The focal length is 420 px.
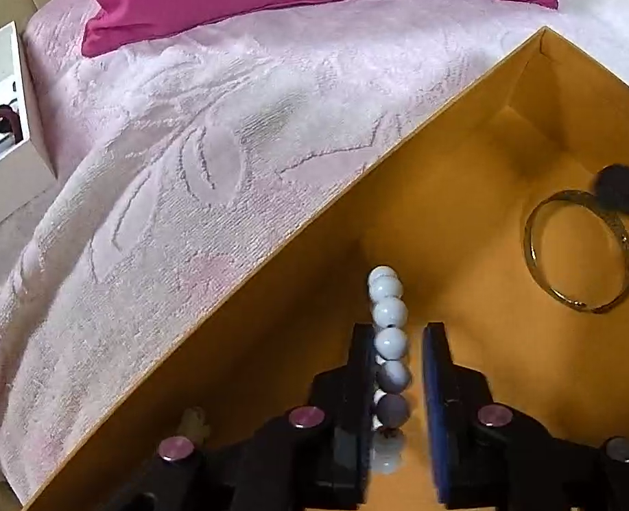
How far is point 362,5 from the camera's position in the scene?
0.843 ft

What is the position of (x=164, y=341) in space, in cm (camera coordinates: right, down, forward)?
(-6.6, 3.7, 17.3)

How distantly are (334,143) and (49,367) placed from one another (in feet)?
0.606

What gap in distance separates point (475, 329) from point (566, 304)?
0.048 meters

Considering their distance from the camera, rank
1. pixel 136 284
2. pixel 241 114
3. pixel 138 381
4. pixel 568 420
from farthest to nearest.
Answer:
pixel 241 114, pixel 136 284, pixel 568 420, pixel 138 381

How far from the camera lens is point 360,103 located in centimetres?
22.5

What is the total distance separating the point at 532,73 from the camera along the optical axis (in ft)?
0.596

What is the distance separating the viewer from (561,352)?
0.161 meters

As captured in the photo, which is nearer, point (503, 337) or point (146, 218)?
point (503, 337)

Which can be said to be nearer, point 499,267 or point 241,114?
point 499,267

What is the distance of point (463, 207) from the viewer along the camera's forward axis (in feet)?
0.617

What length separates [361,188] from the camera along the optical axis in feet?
0.446

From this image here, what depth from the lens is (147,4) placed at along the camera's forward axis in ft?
0.696

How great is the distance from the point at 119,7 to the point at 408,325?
25.0 centimetres

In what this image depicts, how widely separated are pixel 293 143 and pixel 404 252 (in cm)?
8.1

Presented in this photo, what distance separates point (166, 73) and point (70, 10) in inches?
4.92

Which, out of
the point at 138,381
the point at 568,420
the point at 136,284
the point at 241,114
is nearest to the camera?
the point at 138,381

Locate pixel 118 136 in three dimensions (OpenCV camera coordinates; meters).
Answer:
(-0.105, -0.059, 0.197)

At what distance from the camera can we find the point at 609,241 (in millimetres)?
180

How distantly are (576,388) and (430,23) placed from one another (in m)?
0.248

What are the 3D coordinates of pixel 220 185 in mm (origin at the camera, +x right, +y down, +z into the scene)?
(-46, -33, 199)

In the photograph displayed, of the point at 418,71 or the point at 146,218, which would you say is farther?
the point at 418,71

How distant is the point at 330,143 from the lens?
21.3 centimetres
